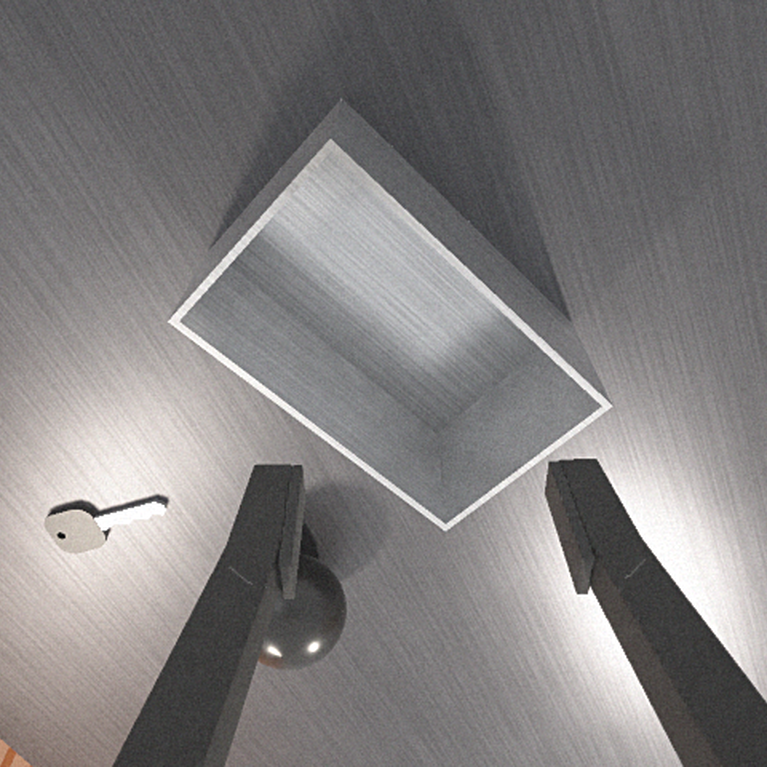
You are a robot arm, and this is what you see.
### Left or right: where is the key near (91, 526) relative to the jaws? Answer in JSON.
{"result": "left"}

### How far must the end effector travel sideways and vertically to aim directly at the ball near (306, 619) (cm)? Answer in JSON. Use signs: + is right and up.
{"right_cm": -3.8, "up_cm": -13.8}

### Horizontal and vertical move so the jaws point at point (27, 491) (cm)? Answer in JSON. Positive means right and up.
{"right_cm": -16.1, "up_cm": -10.8}

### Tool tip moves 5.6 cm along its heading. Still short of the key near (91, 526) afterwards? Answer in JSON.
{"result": true}

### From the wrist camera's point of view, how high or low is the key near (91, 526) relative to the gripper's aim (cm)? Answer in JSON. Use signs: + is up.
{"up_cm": -12.5}

